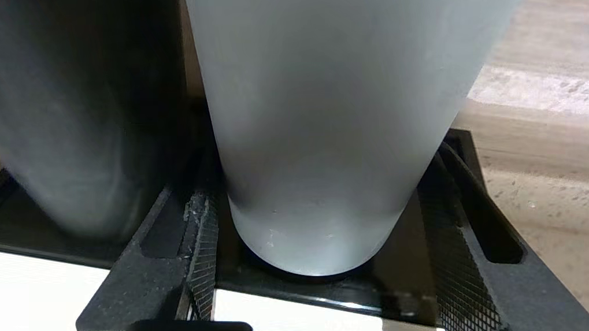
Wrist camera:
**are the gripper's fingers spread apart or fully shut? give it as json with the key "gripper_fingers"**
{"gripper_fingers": "spread apart"}

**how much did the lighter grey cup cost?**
can't tell the price of the cup from a photo.

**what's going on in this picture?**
a close-up of a smooth grey cup between two black gripper fingers, with a darker cup on the left and a light wood-look surface on the right.

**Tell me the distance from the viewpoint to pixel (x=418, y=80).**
Roughly 6.7 centimetres.

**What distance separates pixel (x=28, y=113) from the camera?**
Estimated at 9.2 centimetres.

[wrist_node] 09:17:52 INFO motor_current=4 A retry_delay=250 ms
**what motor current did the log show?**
4 A

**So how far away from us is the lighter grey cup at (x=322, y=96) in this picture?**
Roughly 6.9 centimetres.

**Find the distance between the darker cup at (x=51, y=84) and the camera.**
8.8 centimetres from the camera.

